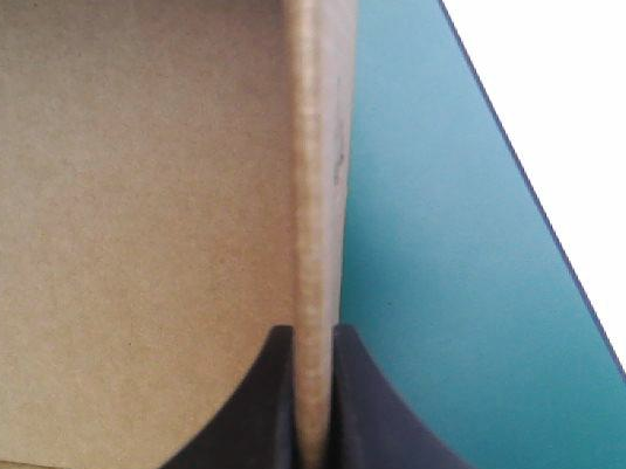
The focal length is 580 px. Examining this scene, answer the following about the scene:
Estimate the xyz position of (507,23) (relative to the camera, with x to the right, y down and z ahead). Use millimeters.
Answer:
(84, -92, 251)

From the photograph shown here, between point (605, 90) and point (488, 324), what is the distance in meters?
0.113

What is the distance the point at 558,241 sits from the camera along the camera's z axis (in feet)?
0.826

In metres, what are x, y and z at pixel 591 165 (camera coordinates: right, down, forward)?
(0.121, -0.030, 0.253)

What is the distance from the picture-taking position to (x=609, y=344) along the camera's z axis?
0.254m

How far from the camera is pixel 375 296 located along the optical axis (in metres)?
0.256

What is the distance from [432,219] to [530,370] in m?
0.078

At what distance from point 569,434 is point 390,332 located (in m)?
0.087

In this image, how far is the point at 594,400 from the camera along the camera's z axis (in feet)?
0.832

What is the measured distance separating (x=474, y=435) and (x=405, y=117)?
0.466 feet

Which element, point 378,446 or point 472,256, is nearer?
point 378,446

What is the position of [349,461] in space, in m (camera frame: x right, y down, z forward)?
(0.005, 0.029, 0.074)

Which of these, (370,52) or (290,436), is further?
(370,52)

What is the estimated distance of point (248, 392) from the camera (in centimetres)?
9.2

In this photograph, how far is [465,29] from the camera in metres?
0.251

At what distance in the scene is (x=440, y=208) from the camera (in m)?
0.252

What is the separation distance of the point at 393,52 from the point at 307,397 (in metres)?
0.194

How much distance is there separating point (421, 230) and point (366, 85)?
6.8 cm

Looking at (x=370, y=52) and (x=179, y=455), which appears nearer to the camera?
(x=179, y=455)

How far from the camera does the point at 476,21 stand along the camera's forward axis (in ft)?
0.824

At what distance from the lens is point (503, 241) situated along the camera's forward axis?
0.826 feet
